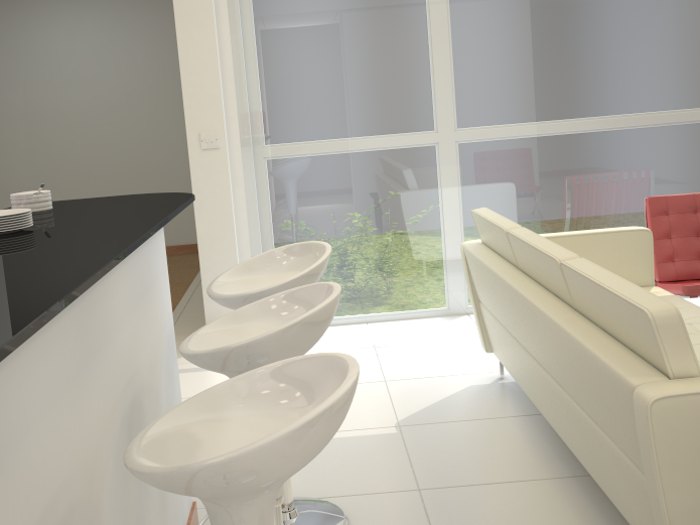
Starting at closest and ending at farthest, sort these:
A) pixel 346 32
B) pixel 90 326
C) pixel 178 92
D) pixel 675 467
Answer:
pixel 90 326
pixel 675 467
pixel 346 32
pixel 178 92

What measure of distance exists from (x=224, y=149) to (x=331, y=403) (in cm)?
448

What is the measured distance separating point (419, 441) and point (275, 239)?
244 cm

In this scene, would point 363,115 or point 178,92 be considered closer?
point 363,115

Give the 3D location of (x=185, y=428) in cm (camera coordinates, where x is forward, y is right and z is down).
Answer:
(172, -32, 32)

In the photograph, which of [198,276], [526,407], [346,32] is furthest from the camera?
[198,276]

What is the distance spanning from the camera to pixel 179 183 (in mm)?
9972

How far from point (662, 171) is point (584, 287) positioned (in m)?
3.68

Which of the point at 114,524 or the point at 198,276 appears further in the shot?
the point at 198,276

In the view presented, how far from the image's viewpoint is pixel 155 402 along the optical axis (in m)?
2.72

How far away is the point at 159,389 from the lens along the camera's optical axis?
110 inches

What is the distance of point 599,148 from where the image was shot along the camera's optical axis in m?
6.09

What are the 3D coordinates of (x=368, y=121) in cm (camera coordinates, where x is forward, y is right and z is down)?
(597, 12, -95)

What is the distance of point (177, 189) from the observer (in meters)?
9.98

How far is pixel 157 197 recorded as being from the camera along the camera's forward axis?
3268mm

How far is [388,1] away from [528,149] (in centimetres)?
137

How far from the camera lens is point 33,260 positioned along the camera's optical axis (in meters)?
1.89

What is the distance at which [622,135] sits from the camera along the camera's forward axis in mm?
6080

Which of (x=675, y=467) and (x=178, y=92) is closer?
(x=675, y=467)

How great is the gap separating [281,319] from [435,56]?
3.80m

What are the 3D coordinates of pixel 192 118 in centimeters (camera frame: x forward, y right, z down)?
(575, -103, -94)

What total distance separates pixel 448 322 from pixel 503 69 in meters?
1.73

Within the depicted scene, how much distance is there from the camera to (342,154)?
19.7ft
